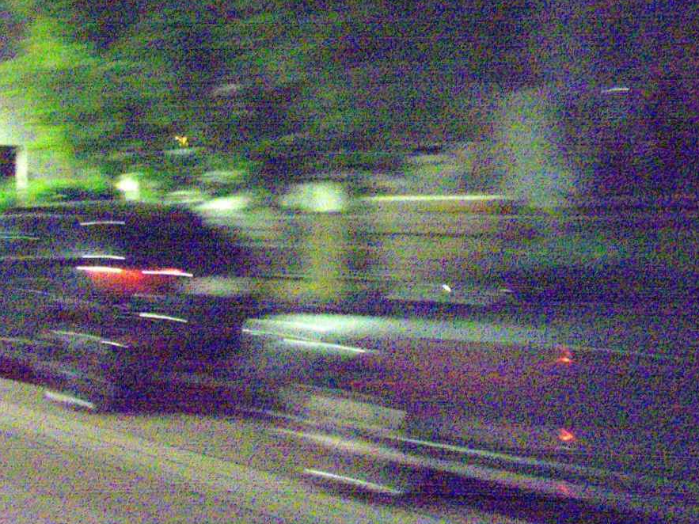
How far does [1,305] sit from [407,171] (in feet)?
22.3

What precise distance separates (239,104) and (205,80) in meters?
0.63

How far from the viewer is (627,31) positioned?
64.4ft

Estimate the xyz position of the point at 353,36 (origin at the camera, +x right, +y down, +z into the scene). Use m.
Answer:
(0.03, -2.28, 8.14)

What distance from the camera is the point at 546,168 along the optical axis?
613 inches

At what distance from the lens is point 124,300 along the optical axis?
17.7 feet

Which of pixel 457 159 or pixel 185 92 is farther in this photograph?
pixel 457 159

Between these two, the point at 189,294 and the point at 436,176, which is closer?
the point at 189,294

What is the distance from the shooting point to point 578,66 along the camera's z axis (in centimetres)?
1690

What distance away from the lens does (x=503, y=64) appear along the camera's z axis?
40.1 feet

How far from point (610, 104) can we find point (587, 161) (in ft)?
6.40

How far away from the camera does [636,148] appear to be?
20.6 metres

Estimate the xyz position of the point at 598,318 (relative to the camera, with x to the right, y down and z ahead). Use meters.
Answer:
(0.98, 0.21, 3.35)

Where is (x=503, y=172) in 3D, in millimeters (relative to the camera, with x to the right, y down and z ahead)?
(2608, -1517, 14131)

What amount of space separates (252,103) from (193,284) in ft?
16.8

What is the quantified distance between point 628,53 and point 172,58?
560 inches

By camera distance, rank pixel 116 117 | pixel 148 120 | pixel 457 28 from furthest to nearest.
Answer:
1. pixel 148 120
2. pixel 116 117
3. pixel 457 28

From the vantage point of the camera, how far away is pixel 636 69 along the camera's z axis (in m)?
20.3

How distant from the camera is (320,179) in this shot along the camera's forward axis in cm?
1315

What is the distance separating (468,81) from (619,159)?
10752 millimetres

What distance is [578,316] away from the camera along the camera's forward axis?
343 cm

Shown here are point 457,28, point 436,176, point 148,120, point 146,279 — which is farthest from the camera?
point 436,176
